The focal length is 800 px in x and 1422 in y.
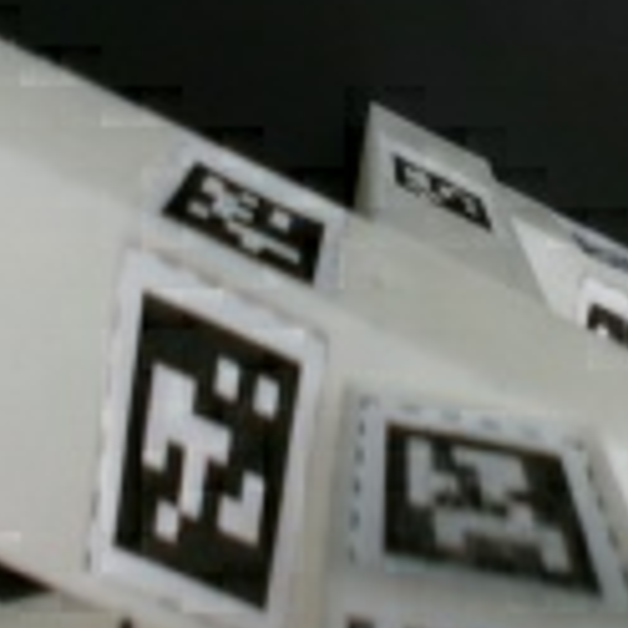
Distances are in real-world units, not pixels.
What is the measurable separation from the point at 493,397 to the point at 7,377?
6.2 cm

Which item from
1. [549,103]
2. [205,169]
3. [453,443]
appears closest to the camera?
[453,443]

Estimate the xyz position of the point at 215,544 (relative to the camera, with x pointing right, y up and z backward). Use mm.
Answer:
(-13, -17, -107)

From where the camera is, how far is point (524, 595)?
70 mm

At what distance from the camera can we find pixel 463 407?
9.8 cm

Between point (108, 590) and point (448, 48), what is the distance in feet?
0.379

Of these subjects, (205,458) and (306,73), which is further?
(306,73)

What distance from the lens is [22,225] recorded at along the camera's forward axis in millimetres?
103

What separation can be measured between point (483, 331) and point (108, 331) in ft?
0.164

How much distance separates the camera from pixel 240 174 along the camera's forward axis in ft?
0.401

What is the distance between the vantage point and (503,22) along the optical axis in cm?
18.9

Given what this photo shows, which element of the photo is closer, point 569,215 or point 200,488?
point 200,488

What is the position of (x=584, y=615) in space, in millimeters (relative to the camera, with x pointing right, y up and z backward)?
(24, -15, -68)

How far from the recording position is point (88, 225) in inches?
4.01

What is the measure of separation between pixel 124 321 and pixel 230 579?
24mm

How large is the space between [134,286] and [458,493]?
0.044 meters

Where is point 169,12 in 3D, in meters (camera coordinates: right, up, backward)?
(-0.034, 0.040, -0.194)

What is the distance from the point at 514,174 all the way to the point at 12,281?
127 millimetres

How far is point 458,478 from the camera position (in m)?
0.084

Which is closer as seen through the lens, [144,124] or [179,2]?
[144,124]

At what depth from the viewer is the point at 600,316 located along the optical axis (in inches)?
6.72

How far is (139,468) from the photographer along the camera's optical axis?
0.106 m

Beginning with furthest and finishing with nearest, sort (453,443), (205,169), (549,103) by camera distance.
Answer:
(549,103) > (205,169) > (453,443)
